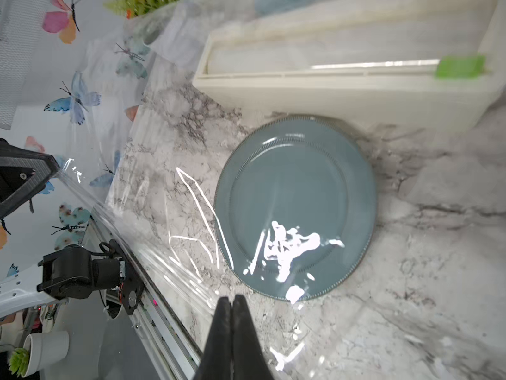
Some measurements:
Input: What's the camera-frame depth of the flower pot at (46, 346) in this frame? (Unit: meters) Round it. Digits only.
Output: 0.56
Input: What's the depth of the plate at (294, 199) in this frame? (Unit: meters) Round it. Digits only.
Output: 0.29
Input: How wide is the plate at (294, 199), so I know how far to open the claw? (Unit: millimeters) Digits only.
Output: 230
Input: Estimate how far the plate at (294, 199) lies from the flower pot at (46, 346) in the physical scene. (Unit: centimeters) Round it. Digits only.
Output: 74
